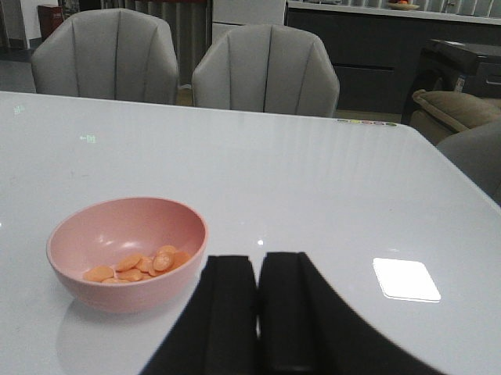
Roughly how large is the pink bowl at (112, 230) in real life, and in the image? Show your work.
Real size ≈ 12.1 cm
Edge pixels: (47, 255), (202, 255)
Size in the image = 202 - 47 = 155 px
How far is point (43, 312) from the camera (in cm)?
33.2
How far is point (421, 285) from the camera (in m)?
0.39
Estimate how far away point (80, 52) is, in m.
1.28
